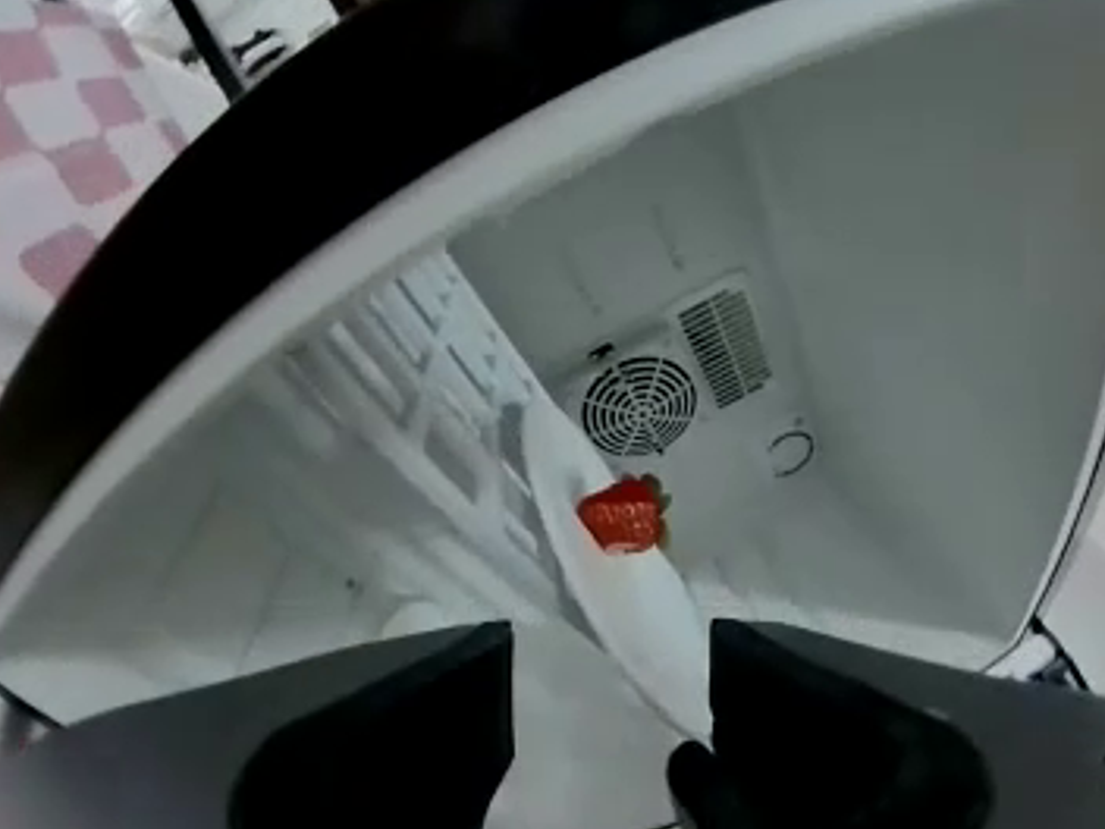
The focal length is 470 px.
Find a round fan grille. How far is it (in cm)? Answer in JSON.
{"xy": [638, 406], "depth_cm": 30.8}
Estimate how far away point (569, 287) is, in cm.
26.9
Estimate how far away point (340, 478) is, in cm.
29.9
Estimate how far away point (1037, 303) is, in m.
0.124
